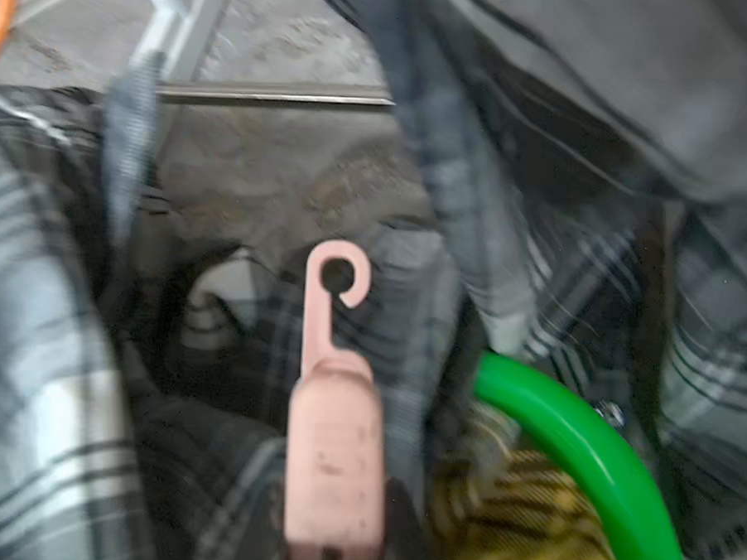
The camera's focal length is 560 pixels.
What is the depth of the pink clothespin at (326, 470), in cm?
7.4
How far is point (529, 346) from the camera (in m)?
0.198
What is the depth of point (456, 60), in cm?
11.8
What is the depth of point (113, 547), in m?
0.125
